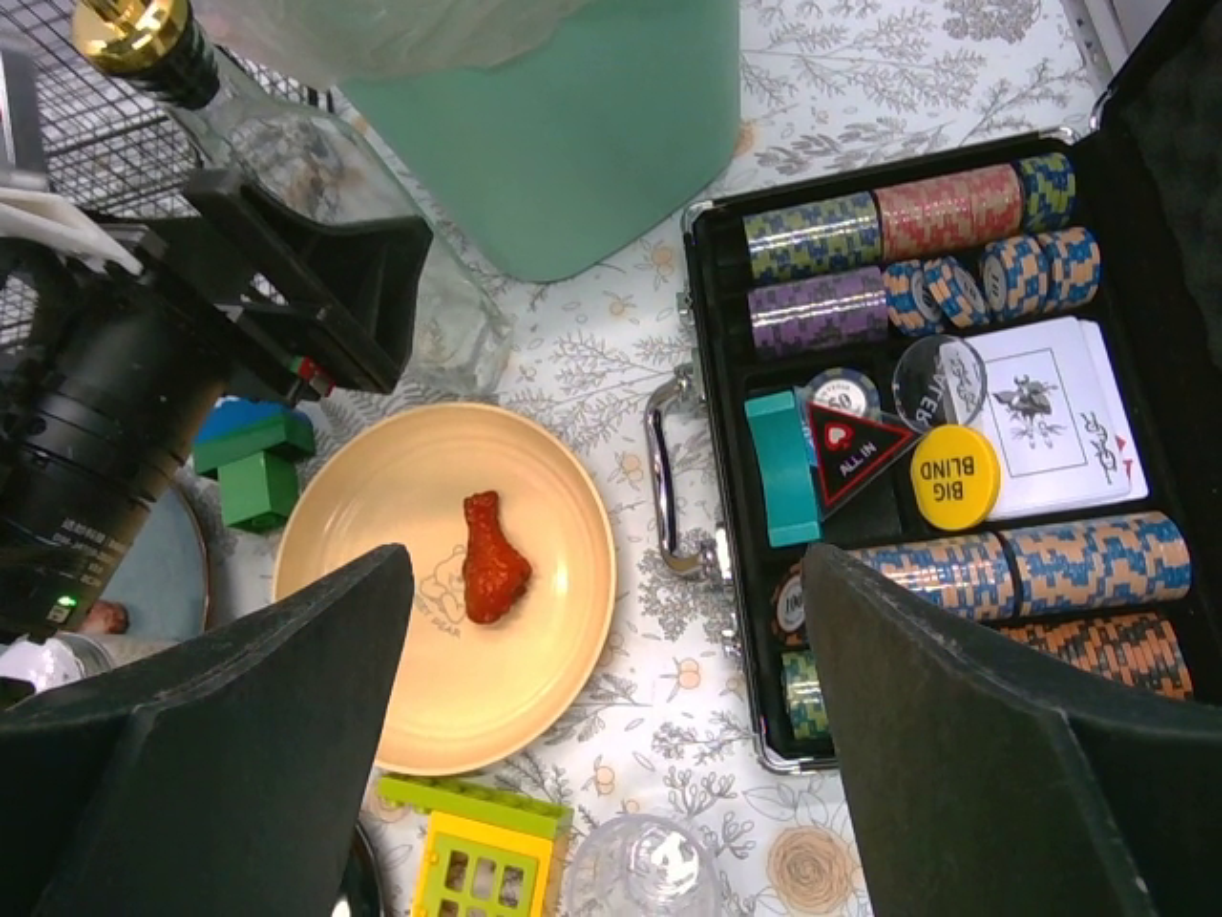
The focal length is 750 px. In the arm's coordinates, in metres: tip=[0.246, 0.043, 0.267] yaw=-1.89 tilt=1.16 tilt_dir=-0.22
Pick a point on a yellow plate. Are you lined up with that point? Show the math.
Yellow plate: pixel (442, 583)
Spot straight below the gripper: (720, 637)
Error right in the picture ≈ -0.156 m
Error up in the picture ≈ 0.031 m
Picture right, in the arm's axes = (cos(yaw), sin(yaw)) = (cos(-1.89), sin(-1.89)) = (-0.314, -0.949)
Picture up, in the arm's axes = (-sin(yaw), cos(yaw)) = (0.949, -0.314)
Move = error right * picture right + error up * picture up = -0.156 * (-0.314, -0.949) + 0.031 * (0.949, -0.314) = (0.078, 0.138) m
Target = tip + move = (0.246, 0.043) + (0.078, 0.138) = (0.324, 0.181) m
Distance to move = sqrt(0.078^2 + 0.138^2) = 0.159 m
Lined up (within 0.02 m)? 0.159 >= 0.02, so no
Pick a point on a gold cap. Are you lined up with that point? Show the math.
Gold cap: pixel (132, 35)
Spot straight below the gripper: (720, 637)
Error right in the picture ≈ -0.140 m
Error up in the picture ≈ 0.155 m
Picture right, in the arm's axes = (cos(yaw), sin(yaw)) = (cos(-1.89), sin(-1.89)) = (-0.314, -0.949)
Picture up, in the arm's axes = (-sin(yaw), cos(yaw)) = (0.949, -0.314)
Move = error right * picture right + error up * picture up = -0.140 * (-0.314, -0.949) + 0.155 * (0.949, -0.314) = (0.191, 0.084) m
Target = tip + move = (0.246, 0.043) + (0.191, 0.084) = (0.437, 0.127) m
Distance to move = sqrt(0.191^2 + 0.084^2) = 0.209 m
Lined up (within 0.02 m)? 0.209 >= 0.02, so no
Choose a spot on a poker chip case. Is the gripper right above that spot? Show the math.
Poker chip case: pixel (955, 383)
Spot straight below the gripper: (720, 637)
Error right in the picture ≈ 0.121 m
Error up in the picture ≈ 0.119 m
Picture right, in the arm's axes = (cos(yaw), sin(yaw)) = (cos(-1.89), sin(-1.89)) = (-0.314, -0.949)
Picture up, in the arm's axes = (-sin(yaw), cos(yaw)) = (0.949, -0.314)
Move = error right * picture right + error up * picture up = 0.121 * (-0.314, -0.949) + 0.119 * (0.949, -0.314) = (0.075, -0.152) m
Target = tip + move = (0.246, 0.043) + (0.075, -0.152) = (0.321, -0.109) m
Distance to move = sqrt(0.075^2 + (-0.152)^2) = 0.169 m
Lined up (within 0.02 m)? 0.169 >= 0.02, so no
